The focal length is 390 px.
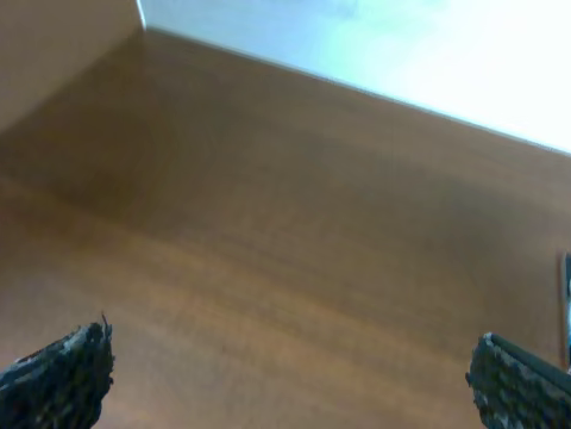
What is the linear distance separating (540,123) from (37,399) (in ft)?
2.400

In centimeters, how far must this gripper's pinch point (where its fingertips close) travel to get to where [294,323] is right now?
33.6

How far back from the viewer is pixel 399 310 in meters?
0.437

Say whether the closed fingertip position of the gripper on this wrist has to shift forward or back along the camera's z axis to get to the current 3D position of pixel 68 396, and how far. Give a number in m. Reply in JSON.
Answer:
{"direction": "back", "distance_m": 0.019}

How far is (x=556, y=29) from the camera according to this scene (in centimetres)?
50.9

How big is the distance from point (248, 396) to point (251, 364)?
3.1cm

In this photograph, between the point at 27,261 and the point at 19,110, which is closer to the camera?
the point at 27,261

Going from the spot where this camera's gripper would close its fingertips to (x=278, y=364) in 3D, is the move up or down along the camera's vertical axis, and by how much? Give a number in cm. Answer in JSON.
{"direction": "down", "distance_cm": 11.8}

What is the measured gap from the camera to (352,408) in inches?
14.66

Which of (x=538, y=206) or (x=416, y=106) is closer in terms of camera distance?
(x=538, y=206)

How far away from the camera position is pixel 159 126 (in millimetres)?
595

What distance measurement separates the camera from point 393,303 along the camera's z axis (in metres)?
0.442

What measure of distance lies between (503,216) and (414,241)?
0.148 m

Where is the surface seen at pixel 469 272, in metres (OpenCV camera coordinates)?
(0.230, 0.072, 0.473)

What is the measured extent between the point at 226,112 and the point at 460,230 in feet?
1.299

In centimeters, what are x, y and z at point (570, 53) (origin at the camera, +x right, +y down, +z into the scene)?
(39.9, -22.6, 52.2)

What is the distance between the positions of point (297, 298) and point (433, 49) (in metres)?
0.441

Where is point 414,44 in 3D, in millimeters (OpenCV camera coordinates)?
(203, -267, 598)

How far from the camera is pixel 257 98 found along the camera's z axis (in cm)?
65.4

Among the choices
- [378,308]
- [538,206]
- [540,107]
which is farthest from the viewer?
[540,107]

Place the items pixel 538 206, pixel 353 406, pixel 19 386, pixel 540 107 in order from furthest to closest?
pixel 540 107 → pixel 538 206 → pixel 353 406 → pixel 19 386

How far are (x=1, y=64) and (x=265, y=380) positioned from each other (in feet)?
1.799

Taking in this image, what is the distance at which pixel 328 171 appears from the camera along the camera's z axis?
563 mm

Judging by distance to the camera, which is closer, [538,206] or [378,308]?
[378,308]

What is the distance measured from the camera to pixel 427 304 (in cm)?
44.3

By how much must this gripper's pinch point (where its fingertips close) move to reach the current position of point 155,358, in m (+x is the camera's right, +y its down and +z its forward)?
(-0.133, 0.110, 0.295)

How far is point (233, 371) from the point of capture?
38.7cm
